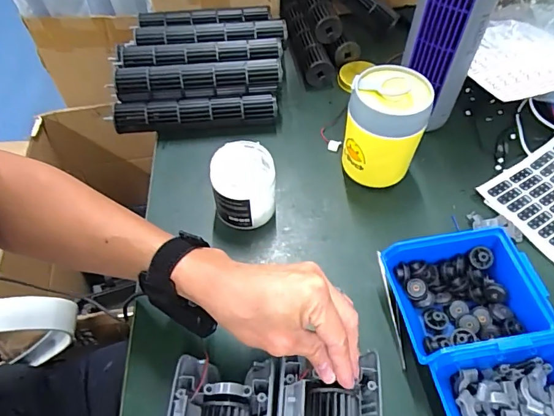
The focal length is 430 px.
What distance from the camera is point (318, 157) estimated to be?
0.610 metres

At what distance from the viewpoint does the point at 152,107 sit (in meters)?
0.610

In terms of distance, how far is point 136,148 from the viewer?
3.694 ft

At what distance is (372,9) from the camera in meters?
0.758

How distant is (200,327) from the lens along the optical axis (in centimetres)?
39.7

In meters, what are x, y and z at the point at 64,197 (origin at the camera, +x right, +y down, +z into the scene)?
(-0.188, -0.009, 0.380)

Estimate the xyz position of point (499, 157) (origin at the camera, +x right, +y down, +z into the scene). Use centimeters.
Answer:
(31.5, -7.1, 60.5)

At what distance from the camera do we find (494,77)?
22.81 inches

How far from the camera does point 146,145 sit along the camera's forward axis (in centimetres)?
112.5

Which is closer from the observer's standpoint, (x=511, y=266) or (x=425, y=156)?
(x=511, y=266)

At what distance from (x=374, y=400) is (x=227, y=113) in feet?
1.383

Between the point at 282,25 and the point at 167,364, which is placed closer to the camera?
the point at 167,364

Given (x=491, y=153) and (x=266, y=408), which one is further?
(x=491, y=153)

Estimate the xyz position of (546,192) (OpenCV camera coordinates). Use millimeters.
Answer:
(350, -20, 556)

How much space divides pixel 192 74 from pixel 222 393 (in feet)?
1.403

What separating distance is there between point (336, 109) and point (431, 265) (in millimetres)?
297

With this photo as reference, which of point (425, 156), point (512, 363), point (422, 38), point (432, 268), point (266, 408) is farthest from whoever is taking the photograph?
point (425, 156)

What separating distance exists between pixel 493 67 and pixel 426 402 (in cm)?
45.5

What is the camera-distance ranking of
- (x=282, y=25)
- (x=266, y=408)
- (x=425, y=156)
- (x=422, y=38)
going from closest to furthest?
(x=266, y=408) < (x=422, y=38) < (x=425, y=156) < (x=282, y=25)

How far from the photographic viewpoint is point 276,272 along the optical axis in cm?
35.2

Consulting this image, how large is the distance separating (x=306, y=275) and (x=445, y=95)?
0.372 m

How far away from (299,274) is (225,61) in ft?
1.255

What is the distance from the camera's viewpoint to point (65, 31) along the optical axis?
1.263 metres
